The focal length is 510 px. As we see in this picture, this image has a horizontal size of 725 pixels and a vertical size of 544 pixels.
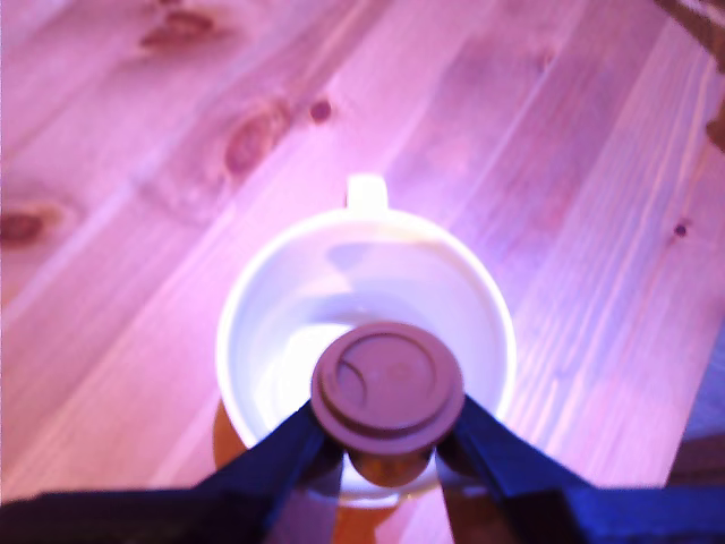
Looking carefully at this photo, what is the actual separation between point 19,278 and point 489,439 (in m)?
0.21

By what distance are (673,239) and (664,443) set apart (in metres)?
0.10

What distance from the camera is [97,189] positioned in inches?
9.23

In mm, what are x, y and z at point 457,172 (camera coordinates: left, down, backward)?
(-45, -52, -254)

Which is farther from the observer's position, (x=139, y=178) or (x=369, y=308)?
(x=139, y=178)

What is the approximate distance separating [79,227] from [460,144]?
0.18 metres

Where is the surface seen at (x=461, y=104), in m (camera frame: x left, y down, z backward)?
(-0.050, -0.090, -0.267)

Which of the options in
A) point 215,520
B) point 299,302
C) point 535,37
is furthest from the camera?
point 535,37

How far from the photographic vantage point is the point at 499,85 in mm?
274

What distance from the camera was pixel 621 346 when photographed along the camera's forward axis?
232 mm

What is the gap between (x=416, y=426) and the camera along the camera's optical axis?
85 millimetres

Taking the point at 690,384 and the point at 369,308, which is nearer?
the point at 369,308

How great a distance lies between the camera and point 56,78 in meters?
0.25

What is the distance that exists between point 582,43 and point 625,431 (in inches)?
8.21

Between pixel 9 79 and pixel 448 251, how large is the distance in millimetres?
237

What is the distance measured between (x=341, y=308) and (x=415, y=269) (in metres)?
0.04

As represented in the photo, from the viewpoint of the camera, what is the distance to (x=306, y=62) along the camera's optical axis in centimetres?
26.7

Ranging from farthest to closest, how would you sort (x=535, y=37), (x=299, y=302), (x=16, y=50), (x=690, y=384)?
(x=535, y=37) > (x=16, y=50) > (x=690, y=384) > (x=299, y=302)

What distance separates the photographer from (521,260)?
24.1 centimetres

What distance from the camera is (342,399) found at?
0.284 ft

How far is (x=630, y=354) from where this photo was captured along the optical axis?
0.757 feet

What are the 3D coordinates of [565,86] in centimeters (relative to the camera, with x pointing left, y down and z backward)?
(-10.8, -10.2, -27.7)

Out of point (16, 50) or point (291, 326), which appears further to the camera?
point (16, 50)
